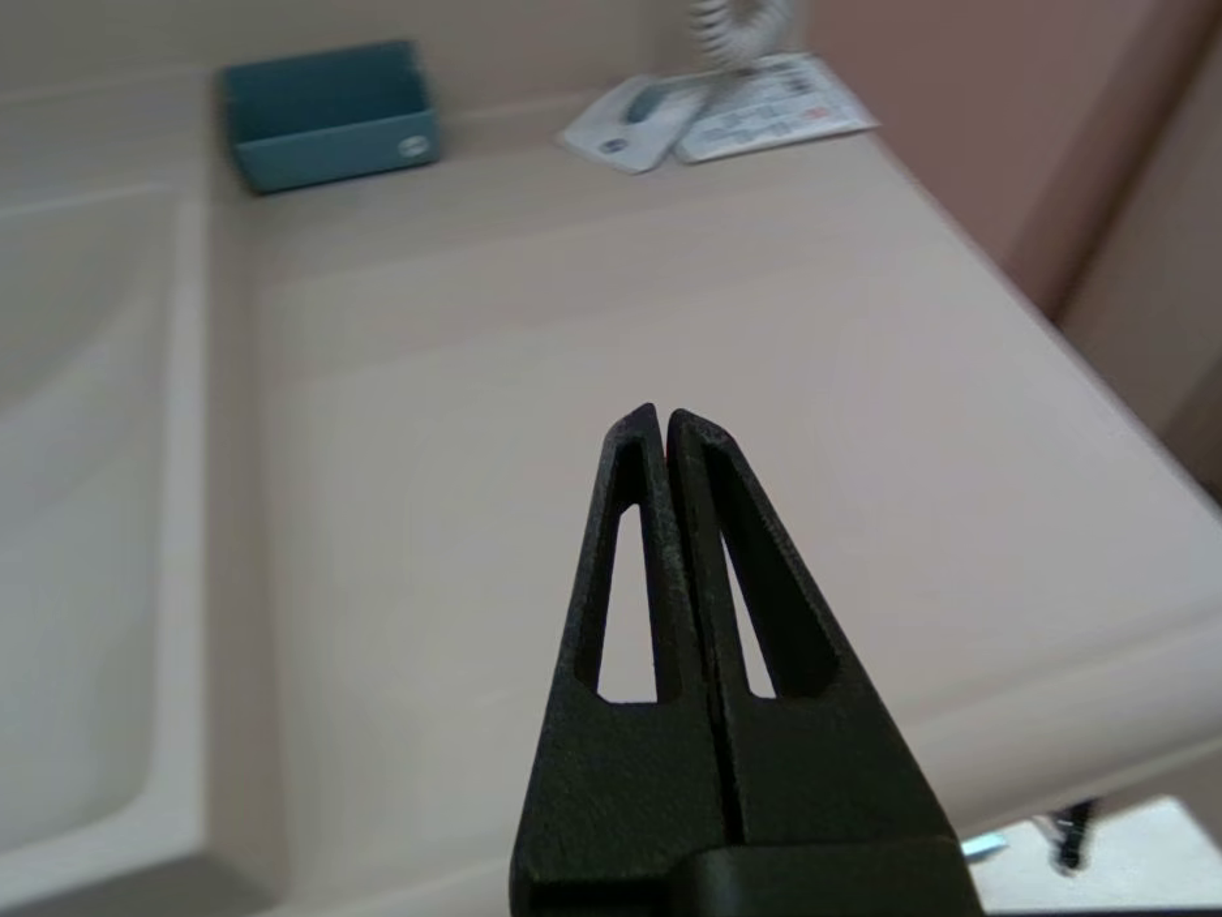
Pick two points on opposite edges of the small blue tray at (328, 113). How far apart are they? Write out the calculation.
True size ≈ 7.5 cm
Endpoints: (319, 53), (340, 180)
Size in the image = √((340 - 319)² + (180 - 53)²) = 129 px
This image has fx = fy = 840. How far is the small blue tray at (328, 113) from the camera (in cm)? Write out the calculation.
Distance = focal length · true size / size in the image = 840 · 7.5 / 129 = 48.8 cm
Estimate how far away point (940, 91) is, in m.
0.649
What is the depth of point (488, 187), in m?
0.490
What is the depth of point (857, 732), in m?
0.079
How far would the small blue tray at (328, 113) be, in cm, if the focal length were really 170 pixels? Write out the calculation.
Distance = focal length · true size / size in the image = 170 · 7.5 / 129 = 9.9 cm
